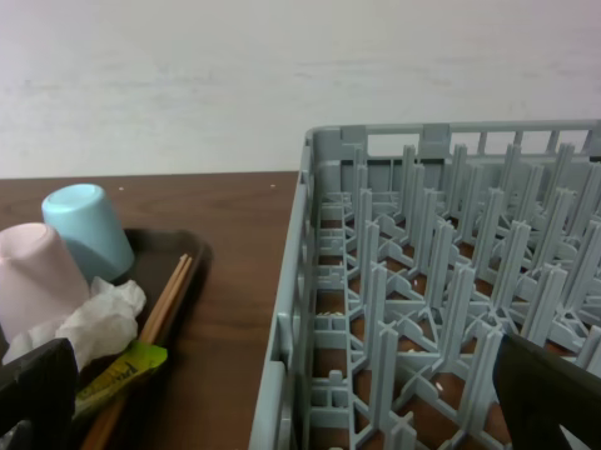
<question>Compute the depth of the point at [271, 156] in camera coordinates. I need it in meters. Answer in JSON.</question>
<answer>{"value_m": 0.609}</answer>
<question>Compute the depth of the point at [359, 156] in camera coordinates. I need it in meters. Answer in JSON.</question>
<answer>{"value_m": 0.483}</answer>
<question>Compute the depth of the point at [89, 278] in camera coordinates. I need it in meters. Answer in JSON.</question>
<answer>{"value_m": 0.386}</answer>
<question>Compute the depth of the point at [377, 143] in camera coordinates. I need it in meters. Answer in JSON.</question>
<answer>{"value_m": 0.514}</answer>
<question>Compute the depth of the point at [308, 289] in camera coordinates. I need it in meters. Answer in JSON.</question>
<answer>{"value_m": 0.292}</answer>
